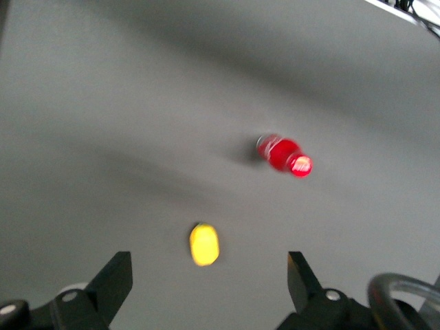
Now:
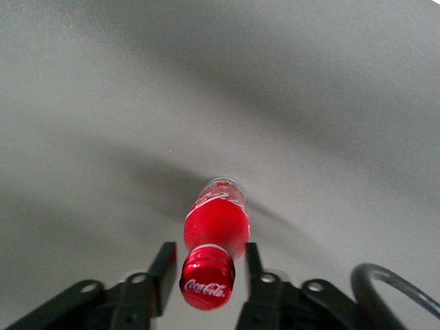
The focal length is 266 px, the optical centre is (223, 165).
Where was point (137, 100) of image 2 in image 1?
[210, 92]
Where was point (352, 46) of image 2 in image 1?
[337, 45]
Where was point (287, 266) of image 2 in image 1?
[309, 184]
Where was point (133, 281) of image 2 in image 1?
on the gripper
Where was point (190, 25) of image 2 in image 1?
[239, 42]
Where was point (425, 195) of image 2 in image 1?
[386, 131]
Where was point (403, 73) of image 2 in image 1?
[368, 59]
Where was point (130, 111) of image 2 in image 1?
[207, 99]
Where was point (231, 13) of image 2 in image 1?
[264, 32]
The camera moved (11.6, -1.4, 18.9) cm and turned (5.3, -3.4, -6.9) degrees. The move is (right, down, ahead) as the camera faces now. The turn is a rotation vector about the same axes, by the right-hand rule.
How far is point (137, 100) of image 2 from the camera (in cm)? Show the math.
In image 1: (210, 92)
Lens distortion: small
Without the rotation = (210, 92) rotated by (-5.3, 3.4, 6.9) degrees = (233, 118)
Disparity in x = 233 - 137 = 96 px
Pixels from centre = 233 - 223 = 10 px
Depth = (focal length * move right - pixels from centre * move ahead) / disparity = (266 * 11.6 - 10 * 18.9) / 96 = (3085.6 - 189) / 96 = 2896.6 / 96 = 30.2 cm
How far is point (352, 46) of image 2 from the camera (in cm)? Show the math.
In image 1: (337, 45)
Lens distortion: small
Without the rotation = (337, 45) rotated by (-5.3, 3.4, 6.9) degrees = (364, 86)
Disparity in y = 86 - 46 = 40 px
Pixels from centre = 86 - 165 = -79 px
Depth = (focal length * move down - pixels from centre * move ahead) / disparity = (266 * (-1.4) - (-79) * 18.9) / 40 = (-372.4 - (-1493.1)) / 40 = 1120.7 / 40 = 28.0 cm
